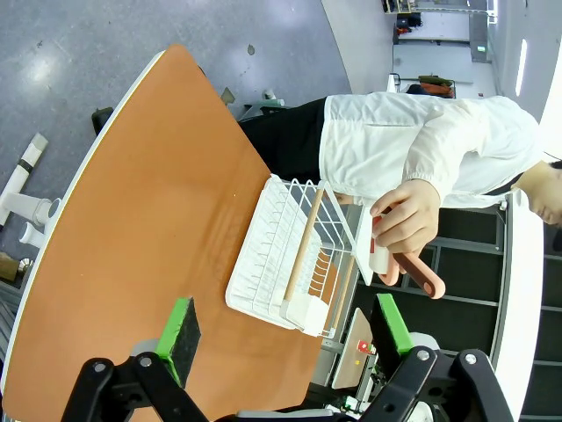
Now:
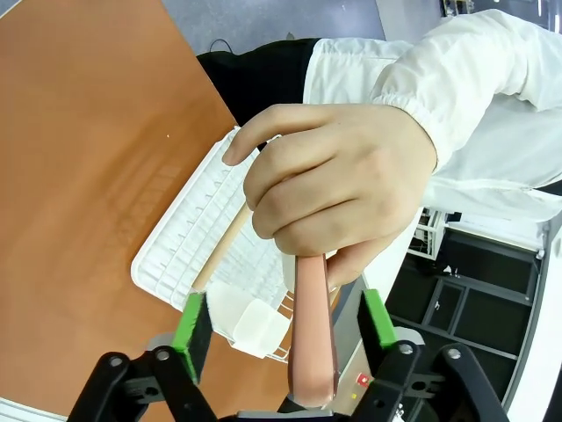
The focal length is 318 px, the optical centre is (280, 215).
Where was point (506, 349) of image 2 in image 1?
[486, 298]
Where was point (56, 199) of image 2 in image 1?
[177, 262]
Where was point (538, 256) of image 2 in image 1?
[502, 207]
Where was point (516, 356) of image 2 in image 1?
[497, 303]
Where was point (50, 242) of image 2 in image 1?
[176, 294]
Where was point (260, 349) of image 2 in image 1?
[315, 330]
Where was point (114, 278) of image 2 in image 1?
[214, 306]
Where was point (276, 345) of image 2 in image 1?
[323, 325]
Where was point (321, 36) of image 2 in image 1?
[277, 41]
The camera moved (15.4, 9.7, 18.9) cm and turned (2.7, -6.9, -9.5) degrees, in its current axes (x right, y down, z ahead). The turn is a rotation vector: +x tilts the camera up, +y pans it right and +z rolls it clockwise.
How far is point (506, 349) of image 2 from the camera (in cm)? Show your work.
Same point in image 1: (486, 298)
Lens distortion: too large to triangulate
Depth ≈ 352.3 cm
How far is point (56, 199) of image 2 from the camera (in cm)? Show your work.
Same point in image 1: (177, 262)
Lens distortion: too large to triangulate
Depth ≈ 32.3 cm
